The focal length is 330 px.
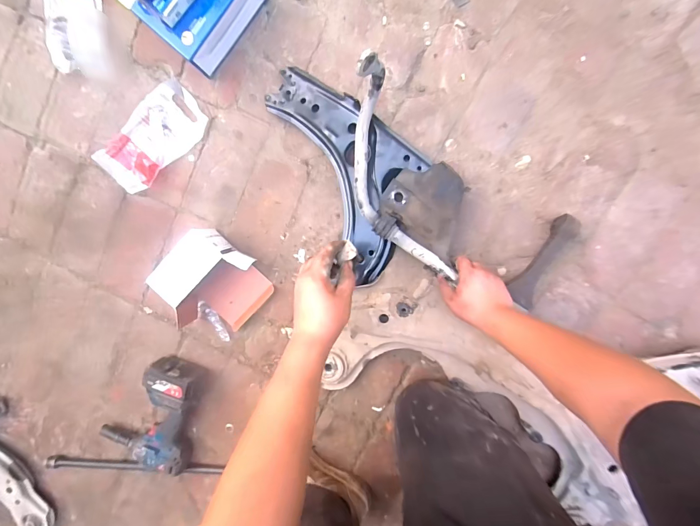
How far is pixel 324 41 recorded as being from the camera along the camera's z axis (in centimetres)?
64.7

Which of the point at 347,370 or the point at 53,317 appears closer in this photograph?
the point at 347,370

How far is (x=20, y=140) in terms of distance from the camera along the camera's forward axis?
70.8 centimetres

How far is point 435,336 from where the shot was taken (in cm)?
64.0

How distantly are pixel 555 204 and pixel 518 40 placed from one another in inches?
12.34

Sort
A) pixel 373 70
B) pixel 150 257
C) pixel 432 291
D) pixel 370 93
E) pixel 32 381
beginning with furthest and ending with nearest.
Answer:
pixel 32 381 > pixel 150 257 > pixel 432 291 > pixel 370 93 > pixel 373 70

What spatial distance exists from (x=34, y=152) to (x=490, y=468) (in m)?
1.058

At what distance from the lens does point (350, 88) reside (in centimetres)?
65.3

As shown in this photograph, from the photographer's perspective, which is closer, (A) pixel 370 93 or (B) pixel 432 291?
(A) pixel 370 93

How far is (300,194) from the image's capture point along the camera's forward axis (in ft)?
2.291

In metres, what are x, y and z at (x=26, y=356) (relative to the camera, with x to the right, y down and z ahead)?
(-0.769, 0.223, 0.786)

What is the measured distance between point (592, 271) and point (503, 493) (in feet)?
1.430

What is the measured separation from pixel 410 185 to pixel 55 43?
2.455ft

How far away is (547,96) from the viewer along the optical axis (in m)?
0.626

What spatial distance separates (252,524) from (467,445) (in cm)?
35.2

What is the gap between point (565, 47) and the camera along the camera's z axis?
60.4 centimetres

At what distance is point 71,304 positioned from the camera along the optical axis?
76.4cm

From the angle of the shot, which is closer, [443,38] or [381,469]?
[443,38]

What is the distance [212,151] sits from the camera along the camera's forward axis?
0.696 metres

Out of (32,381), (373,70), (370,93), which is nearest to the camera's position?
(373,70)

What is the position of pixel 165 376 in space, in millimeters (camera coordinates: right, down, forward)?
(-380, 234, 683)

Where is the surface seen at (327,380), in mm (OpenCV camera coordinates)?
(-47, 244, 688)

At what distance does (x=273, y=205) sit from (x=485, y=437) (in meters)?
0.575
